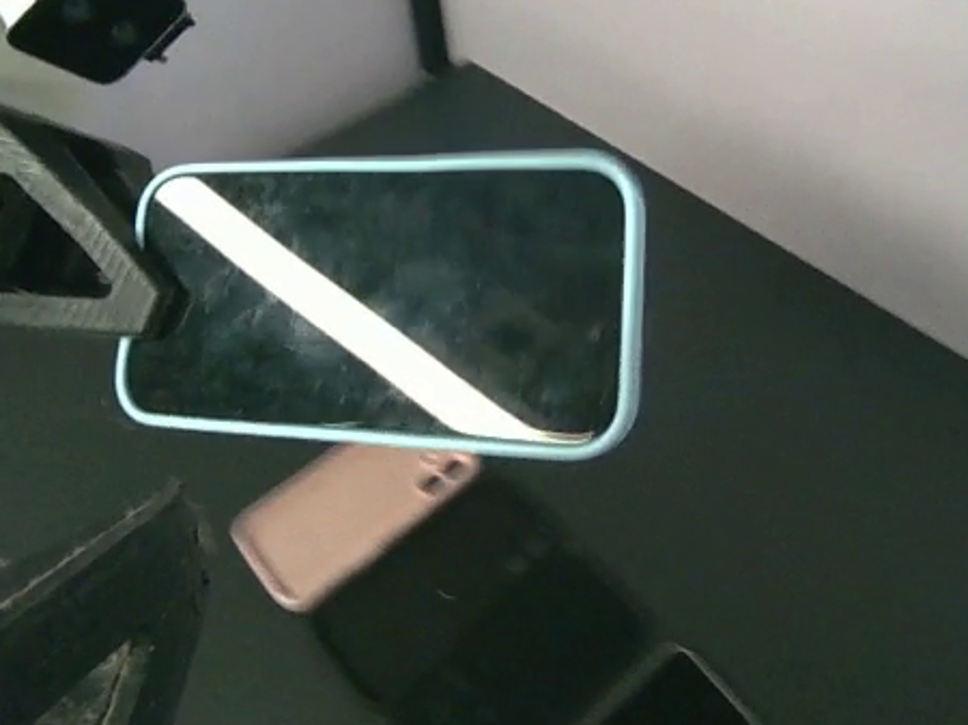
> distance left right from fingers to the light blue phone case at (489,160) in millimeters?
left: 27 mm
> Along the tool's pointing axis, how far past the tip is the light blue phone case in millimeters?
135 mm
